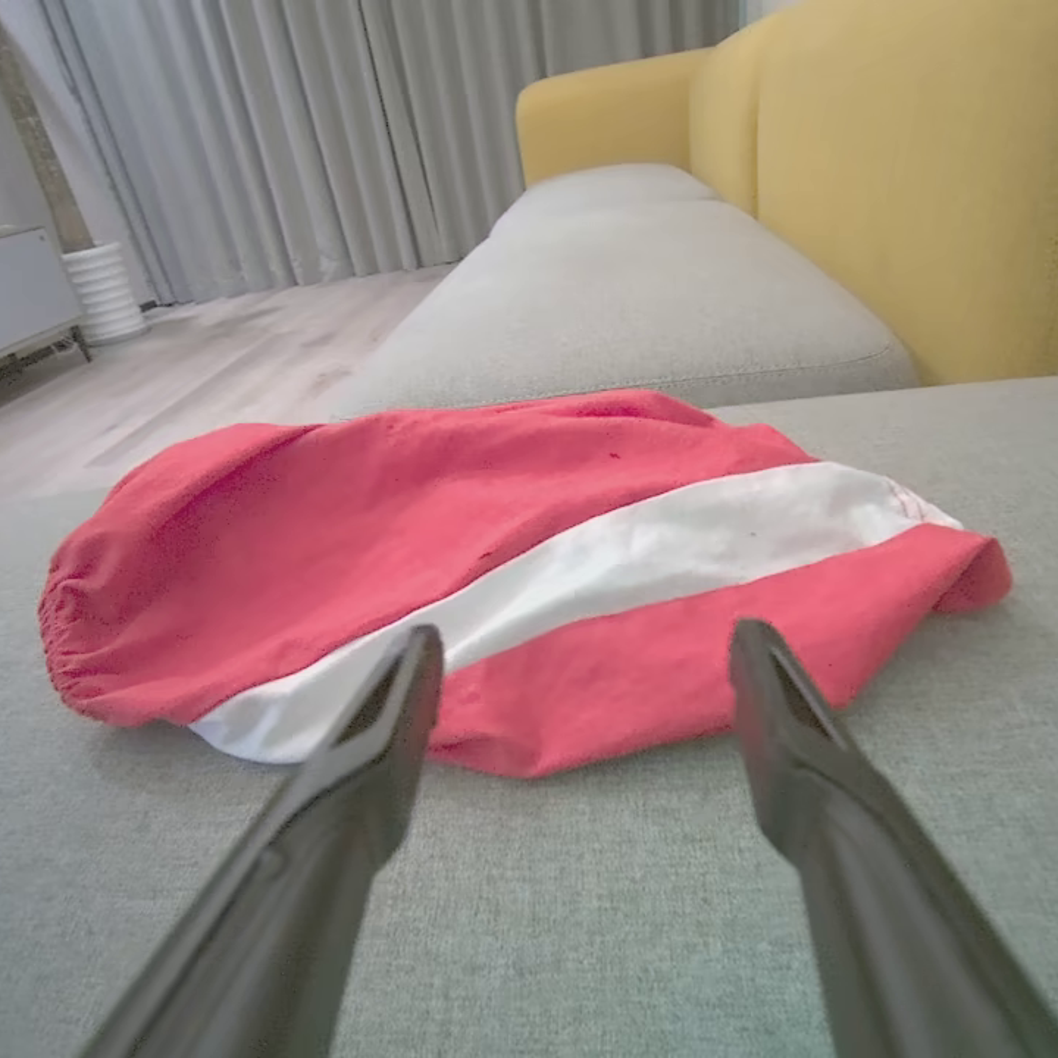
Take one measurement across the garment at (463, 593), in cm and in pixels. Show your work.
Actual span ≈ 30.0 cm
Edges: (41, 630), (998, 547)
Apparent span = √((998 - 41)² + (630 - 547)²) = 961 px
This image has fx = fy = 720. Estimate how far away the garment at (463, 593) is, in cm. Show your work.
Depth = focal length · actual span / apparent span = 720 · 30.0 / 961 = 22.5 cm
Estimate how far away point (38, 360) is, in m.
2.86
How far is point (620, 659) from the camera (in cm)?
20.3
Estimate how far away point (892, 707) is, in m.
0.21
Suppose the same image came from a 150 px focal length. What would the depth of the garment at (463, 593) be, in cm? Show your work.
Depth = focal length · actual span / apparent span = 150 · 30.0 / 961 = 4.7 cm
